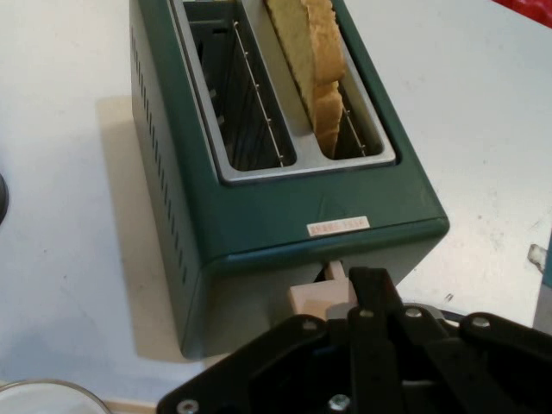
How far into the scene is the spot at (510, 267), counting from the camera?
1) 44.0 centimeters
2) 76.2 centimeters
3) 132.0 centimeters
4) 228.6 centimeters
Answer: 1
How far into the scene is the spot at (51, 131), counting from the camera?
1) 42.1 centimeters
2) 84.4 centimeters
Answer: 1
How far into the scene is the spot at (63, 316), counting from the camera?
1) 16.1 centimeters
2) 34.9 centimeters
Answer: 2
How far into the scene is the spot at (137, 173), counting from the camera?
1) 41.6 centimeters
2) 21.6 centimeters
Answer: 1
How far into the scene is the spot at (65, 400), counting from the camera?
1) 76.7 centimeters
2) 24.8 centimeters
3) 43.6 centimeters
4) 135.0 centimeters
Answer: 2
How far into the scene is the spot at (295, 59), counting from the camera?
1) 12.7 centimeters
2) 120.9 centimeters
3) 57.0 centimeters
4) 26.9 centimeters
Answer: 4
